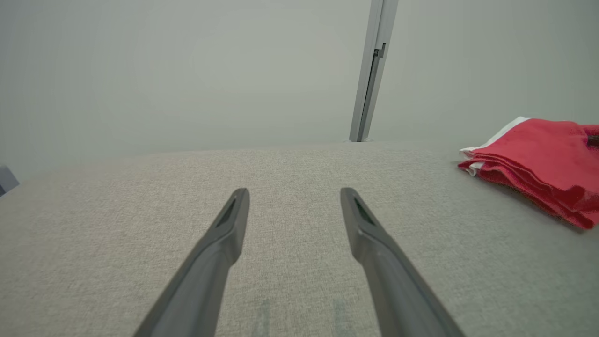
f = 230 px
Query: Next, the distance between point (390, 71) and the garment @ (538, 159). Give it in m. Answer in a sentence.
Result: The actual distance between point (390, 71) and the garment @ (538, 159) is close to 0.420m.
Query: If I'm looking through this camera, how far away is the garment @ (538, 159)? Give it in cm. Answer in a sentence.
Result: From where the picture was taken, the garment @ (538, 159) is about 22.9cm away.
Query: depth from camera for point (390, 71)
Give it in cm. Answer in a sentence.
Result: The z-distance from the camera to point (390, 71) is 57.9cm.
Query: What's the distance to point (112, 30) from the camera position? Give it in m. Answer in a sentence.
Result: The distance between the lens and point (112, 30) is 0.416m.
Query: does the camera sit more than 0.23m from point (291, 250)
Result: no
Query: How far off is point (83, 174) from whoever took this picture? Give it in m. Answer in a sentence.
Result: Seen from the camera, point (83, 174) lies at a depth of 0.292m.
